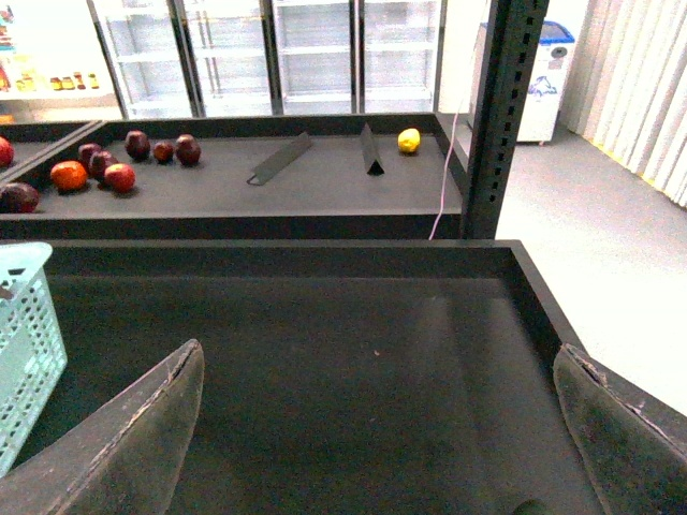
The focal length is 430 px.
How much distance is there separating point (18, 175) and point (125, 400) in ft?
4.405

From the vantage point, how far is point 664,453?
69mm

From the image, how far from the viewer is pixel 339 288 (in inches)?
31.12

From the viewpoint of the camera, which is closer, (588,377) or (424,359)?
(588,377)

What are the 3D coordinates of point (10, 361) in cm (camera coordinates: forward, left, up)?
(48.8, 38.4, -11.3)

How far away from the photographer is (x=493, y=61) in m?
0.653

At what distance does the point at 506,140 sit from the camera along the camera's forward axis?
689 millimetres

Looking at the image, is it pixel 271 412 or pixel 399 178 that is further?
pixel 399 178

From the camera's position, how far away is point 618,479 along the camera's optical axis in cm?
8.0

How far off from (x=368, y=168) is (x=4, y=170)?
3.706 ft

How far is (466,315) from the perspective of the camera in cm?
72.2

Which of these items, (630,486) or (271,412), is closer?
(630,486)

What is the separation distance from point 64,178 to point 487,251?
110.9cm

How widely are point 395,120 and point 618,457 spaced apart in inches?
59.26

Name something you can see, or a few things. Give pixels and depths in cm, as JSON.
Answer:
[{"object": "bare dark tray", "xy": [323, 343], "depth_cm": 67.2}]

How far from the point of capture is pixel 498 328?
694 mm

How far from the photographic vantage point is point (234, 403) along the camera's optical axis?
579 mm

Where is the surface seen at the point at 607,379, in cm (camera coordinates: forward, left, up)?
(8.4, -5.2, -2.3)
